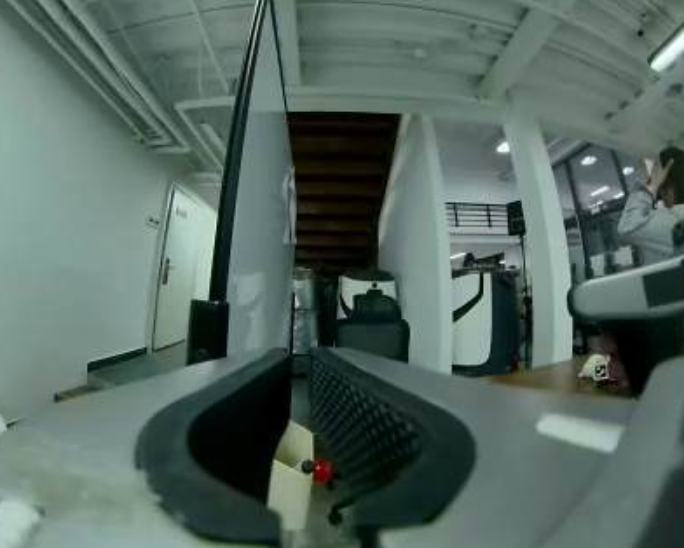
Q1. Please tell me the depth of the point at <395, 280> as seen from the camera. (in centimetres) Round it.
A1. approximately 273 centimetres

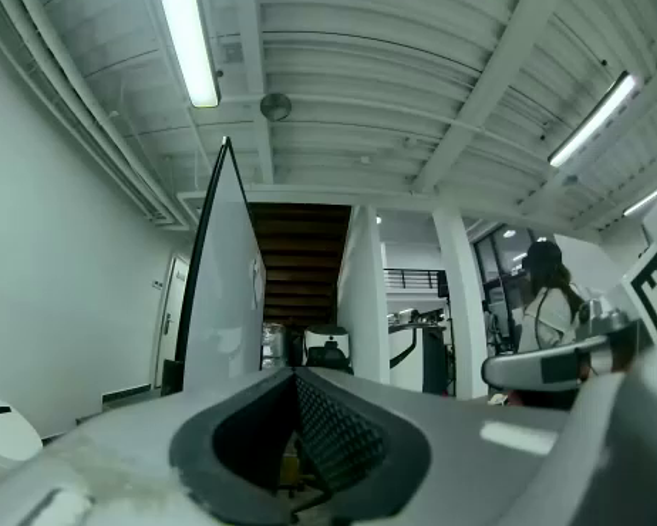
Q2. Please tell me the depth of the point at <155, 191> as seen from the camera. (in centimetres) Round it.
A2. approximately 173 centimetres

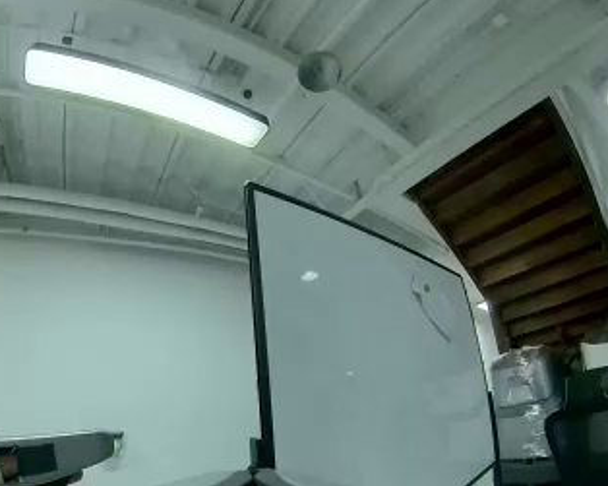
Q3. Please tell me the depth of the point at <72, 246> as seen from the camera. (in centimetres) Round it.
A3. approximately 202 centimetres

